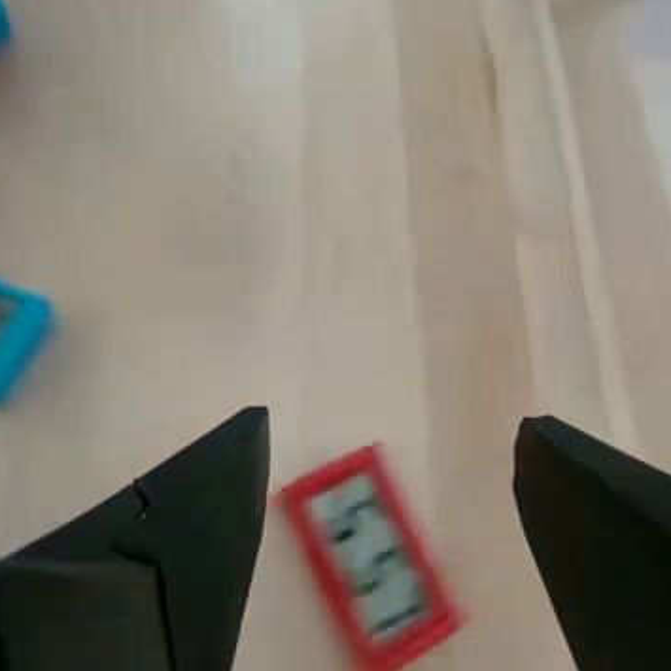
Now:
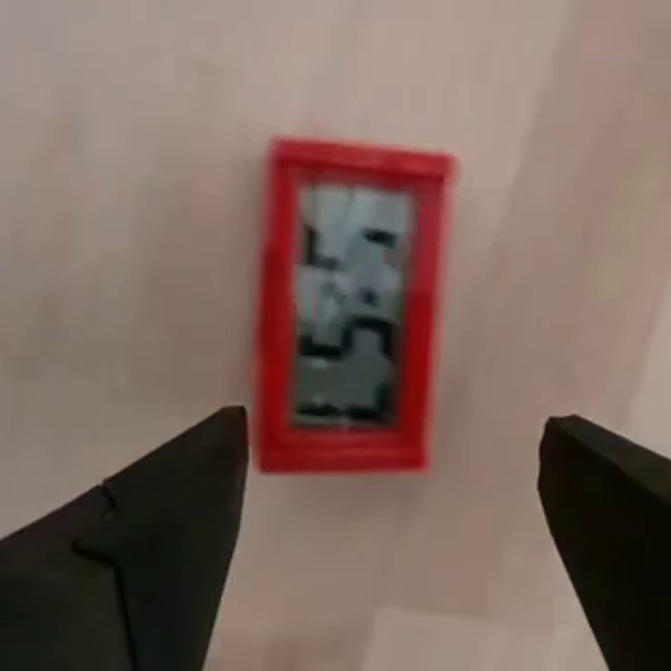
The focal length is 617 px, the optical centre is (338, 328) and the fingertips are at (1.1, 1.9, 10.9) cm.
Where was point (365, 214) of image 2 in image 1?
[348, 497]
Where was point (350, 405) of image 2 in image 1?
[401, 610]
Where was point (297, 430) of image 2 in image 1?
[378, 643]
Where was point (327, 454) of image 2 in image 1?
[402, 648]
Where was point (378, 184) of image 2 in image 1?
[346, 478]
